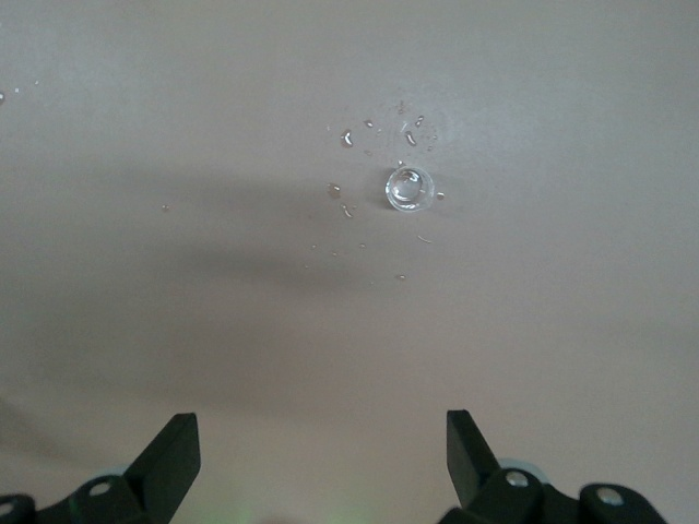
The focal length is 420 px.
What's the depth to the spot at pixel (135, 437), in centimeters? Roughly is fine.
63 cm.
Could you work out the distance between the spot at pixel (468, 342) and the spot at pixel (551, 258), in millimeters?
149 mm.
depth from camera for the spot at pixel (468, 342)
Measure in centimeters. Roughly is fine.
56 cm.
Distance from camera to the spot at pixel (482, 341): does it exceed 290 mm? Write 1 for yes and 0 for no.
1
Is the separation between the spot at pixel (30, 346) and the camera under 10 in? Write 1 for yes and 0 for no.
0
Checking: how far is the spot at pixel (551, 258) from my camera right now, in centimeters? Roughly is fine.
52 cm.
